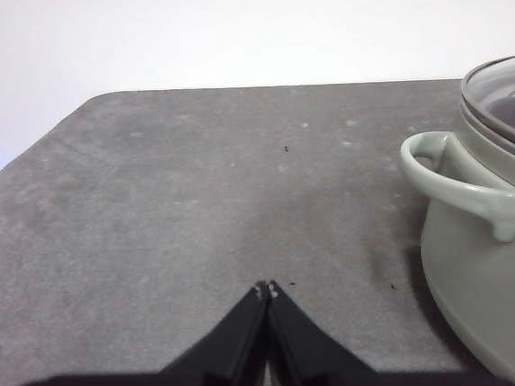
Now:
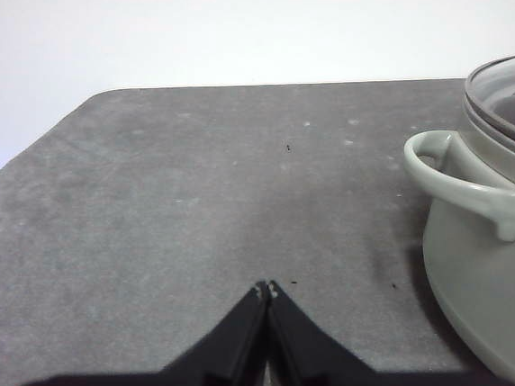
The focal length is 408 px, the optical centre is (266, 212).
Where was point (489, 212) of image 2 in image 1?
[485, 213]
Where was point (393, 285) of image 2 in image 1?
[392, 286]
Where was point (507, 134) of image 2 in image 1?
[503, 135]
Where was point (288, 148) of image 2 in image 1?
[286, 149]
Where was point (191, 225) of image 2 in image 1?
[189, 227]
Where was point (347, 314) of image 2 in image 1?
[345, 315]
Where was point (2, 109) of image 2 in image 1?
[0, 112]
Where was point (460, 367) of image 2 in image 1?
[459, 367]
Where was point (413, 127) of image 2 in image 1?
[411, 128]
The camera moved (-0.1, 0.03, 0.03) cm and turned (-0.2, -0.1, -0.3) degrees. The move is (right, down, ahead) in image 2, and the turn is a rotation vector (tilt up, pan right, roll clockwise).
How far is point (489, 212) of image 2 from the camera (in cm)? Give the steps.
Match in image 1: (485, 213)
Lens distortion: small
With the camera's turn undone = (485, 213) rotated by (0.2, 0.1, 0.3) degrees = (486, 213)
Disparity in x = 486 - 489 = -3 px, too small to triangulate
Depth ≈ 17.8 cm
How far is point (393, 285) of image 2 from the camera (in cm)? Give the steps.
Match in image 1: (392, 286)
Lens distortion: small
With the camera's turn undone = (392, 286) rotated by (0.2, 0.1, 0.3) degrees = (392, 285)
Disparity in x = 392 - 393 = -1 px, too small to triangulate
Depth ≈ 30.2 cm
